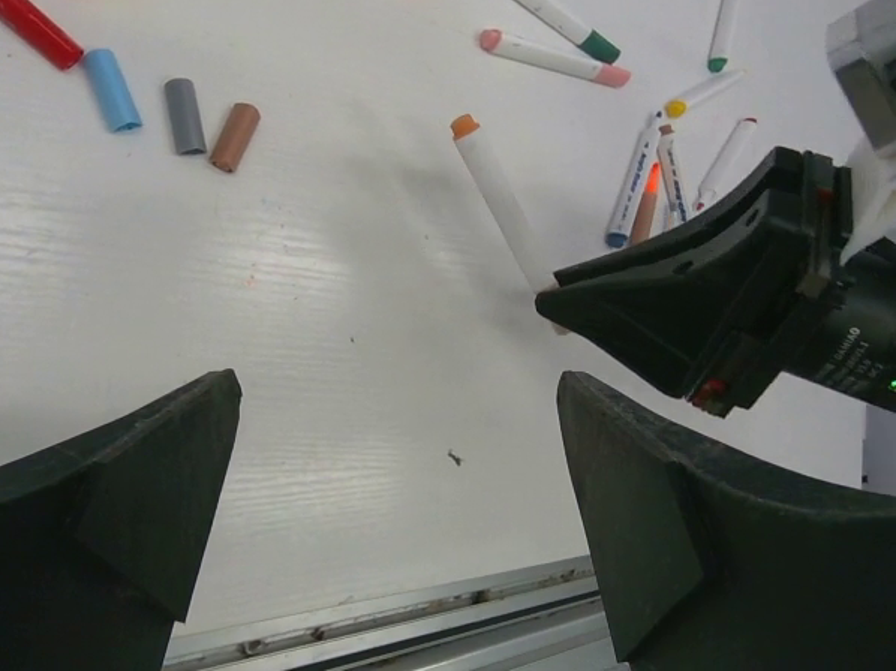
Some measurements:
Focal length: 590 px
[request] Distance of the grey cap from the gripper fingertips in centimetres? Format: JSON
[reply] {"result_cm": 17.8}
